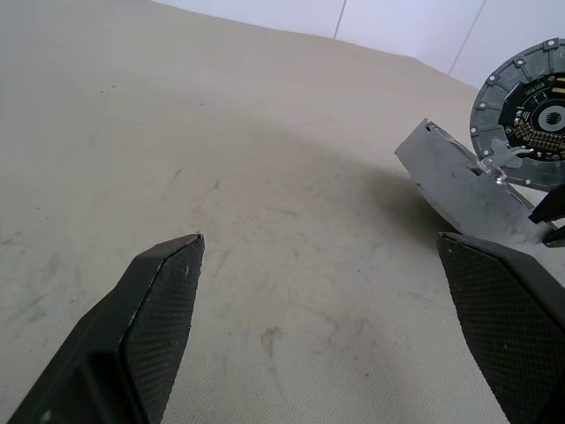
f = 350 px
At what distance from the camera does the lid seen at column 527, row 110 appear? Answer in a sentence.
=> I'd say 0.16 meters.
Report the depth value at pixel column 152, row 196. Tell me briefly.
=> Somewhere near 0.17 meters.
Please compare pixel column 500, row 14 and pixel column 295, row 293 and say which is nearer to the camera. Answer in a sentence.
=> It's pixel column 295, row 293.
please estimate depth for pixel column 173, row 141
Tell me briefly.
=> Somewhere near 0.21 meters.
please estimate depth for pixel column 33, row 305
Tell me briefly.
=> About 0.11 meters.
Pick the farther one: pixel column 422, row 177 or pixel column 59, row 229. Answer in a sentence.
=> I think pixel column 422, row 177.
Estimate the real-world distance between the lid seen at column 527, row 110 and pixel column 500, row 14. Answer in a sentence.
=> I'd say 0.93 meters.
